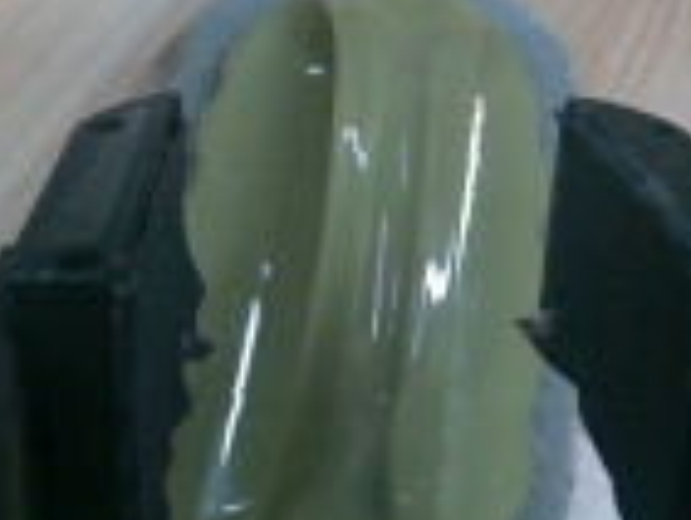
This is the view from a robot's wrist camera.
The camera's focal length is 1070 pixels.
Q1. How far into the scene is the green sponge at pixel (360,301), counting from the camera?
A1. approx. 0.155m

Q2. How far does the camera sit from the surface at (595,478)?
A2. approx. 0.203m

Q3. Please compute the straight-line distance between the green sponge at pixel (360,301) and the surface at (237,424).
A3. approx. 0.025m

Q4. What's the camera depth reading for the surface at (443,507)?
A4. approx. 0.155m

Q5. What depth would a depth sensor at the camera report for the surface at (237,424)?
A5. approx. 0.154m

